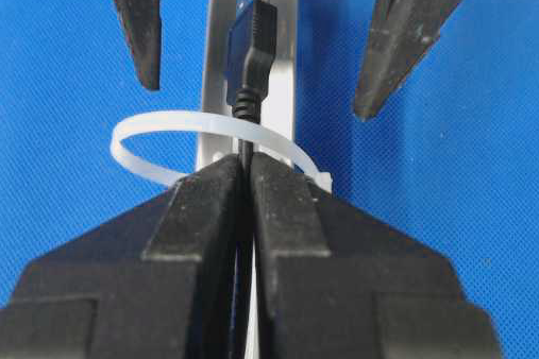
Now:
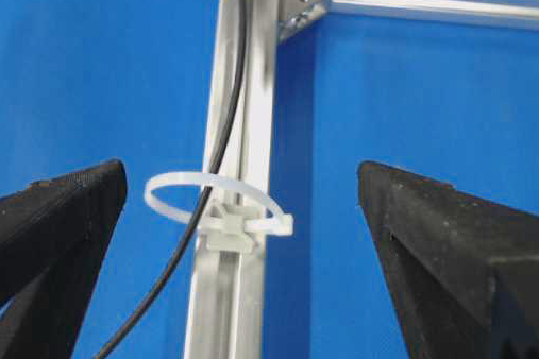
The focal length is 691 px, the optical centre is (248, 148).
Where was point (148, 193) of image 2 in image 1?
[117, 144]
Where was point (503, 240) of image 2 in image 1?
on the gripper
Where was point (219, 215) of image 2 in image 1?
hidden
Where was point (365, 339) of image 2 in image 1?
hidden
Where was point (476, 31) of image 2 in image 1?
out of view
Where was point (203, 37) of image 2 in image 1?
out of view
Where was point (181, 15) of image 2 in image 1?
out of view
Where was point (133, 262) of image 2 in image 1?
hidden
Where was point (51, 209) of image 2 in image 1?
on the gripper
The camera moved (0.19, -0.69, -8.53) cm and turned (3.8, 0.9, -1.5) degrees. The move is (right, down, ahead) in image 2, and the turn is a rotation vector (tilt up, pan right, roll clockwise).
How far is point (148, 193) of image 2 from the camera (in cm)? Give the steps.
Match in image 1: (117, 144)
Lens distortion: small
Without the rotation = (117, 144) rotated by (-3.8, -0.9, 1.5) degrees = (105, 186)
Parallax in x = 105 - 148 = -43 px
Pixels from centre = 105 - 248 = -143 px
Depth = (focal length * move right - pixels from centre * move ahead) / parallax = (691 * 0.19 - (-143) * (-8.53)) / (-43) = (131.29 - 1219.79) / (-43) = -1088.5 / (-43) = 25.3 cm
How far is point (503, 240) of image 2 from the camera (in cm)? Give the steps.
Match in image 1: it moves with the camera, so can't triangulate
Depth by eye: about 9.2 cm
